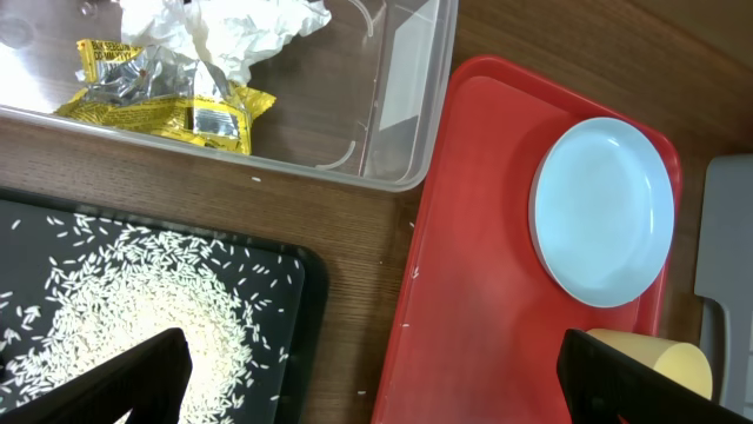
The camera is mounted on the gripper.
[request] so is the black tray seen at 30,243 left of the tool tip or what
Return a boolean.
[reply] true
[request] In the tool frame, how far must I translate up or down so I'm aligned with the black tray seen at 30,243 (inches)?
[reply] 1.9 inches down
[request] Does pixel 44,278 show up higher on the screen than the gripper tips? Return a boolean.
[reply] true
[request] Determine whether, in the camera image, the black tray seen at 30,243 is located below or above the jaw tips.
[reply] above
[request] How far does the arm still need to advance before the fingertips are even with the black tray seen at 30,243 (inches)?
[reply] 5.2 inches
